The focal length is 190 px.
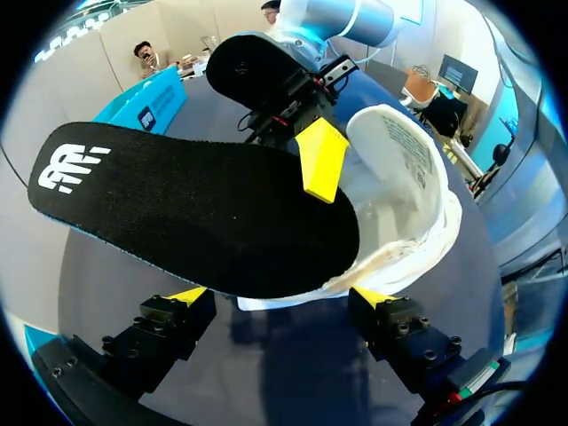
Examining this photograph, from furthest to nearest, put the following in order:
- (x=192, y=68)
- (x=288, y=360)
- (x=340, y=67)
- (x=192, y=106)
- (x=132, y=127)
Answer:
(x=192, y=68)
(x=192, y=106)
(x=132, y=127)
(x=288, y=360)
(x=340, y=67)

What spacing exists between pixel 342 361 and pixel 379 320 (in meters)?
0.12

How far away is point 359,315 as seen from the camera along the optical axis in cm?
9.1

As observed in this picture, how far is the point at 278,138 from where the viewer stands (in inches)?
5.68

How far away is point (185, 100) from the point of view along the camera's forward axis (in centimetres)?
46.8

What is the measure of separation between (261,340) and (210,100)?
1.849 ft

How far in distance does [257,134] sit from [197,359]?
0.808ft

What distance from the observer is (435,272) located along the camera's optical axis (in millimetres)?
173

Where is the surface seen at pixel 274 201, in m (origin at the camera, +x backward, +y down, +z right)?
(-0.085, -0.007, -0.004)

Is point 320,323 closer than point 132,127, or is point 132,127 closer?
point 320,323

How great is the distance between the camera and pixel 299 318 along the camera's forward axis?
17.1 cm

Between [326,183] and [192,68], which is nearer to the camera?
[326,183]

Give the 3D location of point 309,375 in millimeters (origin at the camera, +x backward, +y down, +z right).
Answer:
(-138, 160, 27)

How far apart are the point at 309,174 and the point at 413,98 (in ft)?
5.64

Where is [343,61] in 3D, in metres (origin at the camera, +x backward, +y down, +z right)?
(-0.096, -0.113, 0.044)

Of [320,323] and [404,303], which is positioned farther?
[320,323]

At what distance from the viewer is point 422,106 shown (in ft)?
3.48

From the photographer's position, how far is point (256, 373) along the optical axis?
0.14 m

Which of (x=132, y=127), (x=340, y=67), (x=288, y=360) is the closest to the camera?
(x=340, y=67)

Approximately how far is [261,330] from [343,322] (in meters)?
0.08

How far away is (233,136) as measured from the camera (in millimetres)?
324

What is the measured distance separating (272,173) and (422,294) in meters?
0.22

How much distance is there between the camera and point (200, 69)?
100.8 centimetres
